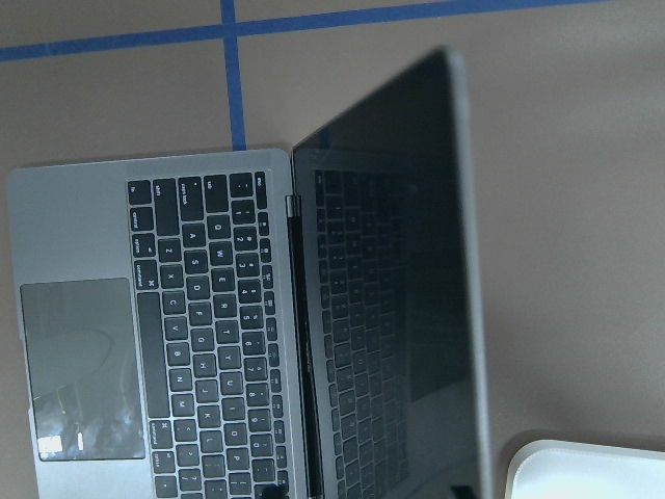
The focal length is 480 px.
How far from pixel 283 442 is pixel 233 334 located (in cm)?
8.9

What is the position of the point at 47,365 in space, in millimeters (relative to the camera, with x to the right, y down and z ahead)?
(-218, 87, 367)

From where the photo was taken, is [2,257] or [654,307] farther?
[2,257]

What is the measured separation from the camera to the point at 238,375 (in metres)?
0.36

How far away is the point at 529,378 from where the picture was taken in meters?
0.35

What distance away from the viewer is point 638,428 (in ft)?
1.13

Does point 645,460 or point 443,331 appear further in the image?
point 645,460

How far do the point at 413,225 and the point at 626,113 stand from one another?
0.25 meters

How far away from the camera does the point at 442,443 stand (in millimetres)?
179

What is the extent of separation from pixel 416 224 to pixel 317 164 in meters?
0.13

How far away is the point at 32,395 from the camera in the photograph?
36.9 centimetres

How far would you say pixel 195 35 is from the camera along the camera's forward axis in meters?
0.35

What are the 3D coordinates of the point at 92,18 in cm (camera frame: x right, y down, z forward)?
(-17.6, -17.2, 35.3)

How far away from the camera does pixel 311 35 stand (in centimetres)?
34.4

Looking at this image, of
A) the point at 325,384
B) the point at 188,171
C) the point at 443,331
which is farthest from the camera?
the point at 188,171

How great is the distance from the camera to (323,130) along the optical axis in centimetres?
27.4

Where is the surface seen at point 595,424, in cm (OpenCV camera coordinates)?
(19.0, 12.5, 34.7)

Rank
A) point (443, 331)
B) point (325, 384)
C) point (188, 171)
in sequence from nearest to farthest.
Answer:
point (443, 331), point (325, 384), point (188, 171)

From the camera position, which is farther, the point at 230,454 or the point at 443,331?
the point at 230,454

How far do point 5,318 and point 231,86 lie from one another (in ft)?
0.81

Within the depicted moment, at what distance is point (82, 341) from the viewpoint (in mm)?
363

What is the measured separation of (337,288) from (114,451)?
22.8 centimetres

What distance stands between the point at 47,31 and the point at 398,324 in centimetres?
34.5
